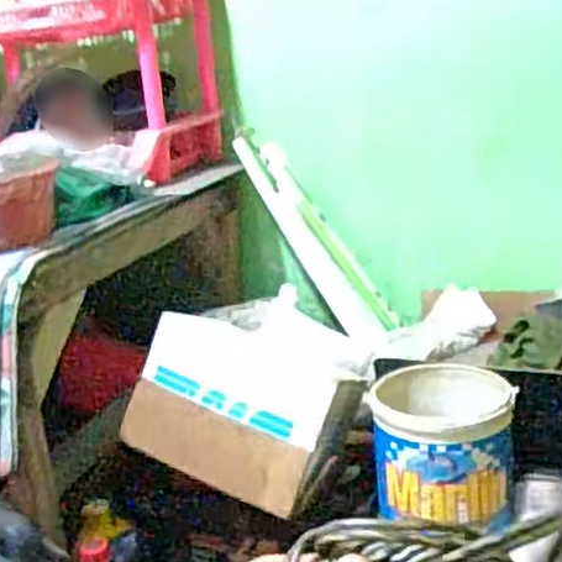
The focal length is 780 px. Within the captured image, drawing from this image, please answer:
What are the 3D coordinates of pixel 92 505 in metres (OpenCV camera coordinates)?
(-0.267, 0.317, 1.082)

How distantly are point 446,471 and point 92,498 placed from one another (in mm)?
496

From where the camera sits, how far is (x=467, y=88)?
1392 millimetres

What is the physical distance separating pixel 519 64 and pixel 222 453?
2.752 ft

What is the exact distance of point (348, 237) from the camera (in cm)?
147.8

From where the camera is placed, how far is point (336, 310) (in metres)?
1.40

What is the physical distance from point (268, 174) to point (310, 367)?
360 mm

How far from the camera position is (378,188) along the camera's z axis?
146.1cm

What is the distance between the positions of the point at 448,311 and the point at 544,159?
0.998 feet

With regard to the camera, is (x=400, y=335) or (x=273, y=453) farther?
(x=400, y=335)

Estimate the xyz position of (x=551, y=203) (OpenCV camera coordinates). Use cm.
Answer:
(46.2, -13.2, 136.5)

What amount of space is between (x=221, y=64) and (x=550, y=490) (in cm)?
90.7

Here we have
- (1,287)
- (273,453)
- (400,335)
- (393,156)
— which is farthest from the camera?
(393,156)

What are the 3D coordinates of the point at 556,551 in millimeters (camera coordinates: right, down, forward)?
(340, 334, 971)

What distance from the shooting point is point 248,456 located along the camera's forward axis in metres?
1.00

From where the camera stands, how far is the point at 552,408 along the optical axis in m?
1.07

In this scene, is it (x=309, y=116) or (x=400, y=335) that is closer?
(x=400, y=335)

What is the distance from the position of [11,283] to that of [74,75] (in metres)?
0.72

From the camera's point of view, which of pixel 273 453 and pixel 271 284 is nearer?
pixel 273 453

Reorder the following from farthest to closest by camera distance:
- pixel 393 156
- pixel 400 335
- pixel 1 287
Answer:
pixel 393 156 > pixel 400 335 > pixel 1 287

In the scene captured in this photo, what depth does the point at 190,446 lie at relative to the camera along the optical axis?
101.4cm

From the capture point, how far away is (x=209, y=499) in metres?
1.14

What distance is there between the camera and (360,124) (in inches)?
57.21
